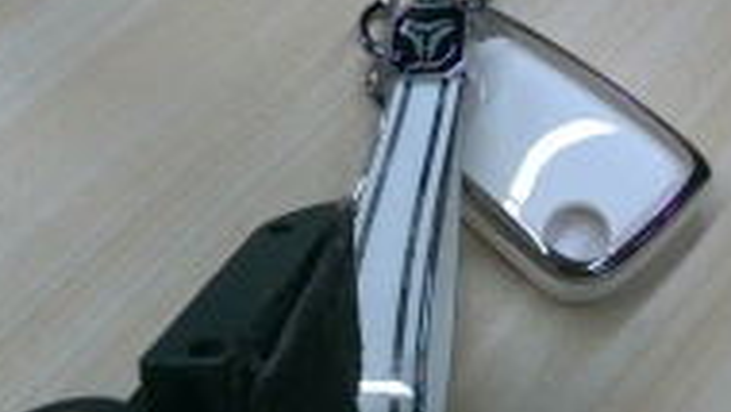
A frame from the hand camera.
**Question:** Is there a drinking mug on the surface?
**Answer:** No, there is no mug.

**Question:** Depth to the white chrome-edged key fob at pixel (x=567, y=179), please. Tell me briefly.
**Answer:** Roughly 155 mm.

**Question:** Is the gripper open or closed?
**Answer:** This cannot be determined from the photo, as only one side of the gripper is clearly visible.

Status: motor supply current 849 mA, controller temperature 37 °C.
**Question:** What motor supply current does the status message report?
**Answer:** The reported motor supply current is 849 mA.

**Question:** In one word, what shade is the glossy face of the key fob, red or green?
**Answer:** White

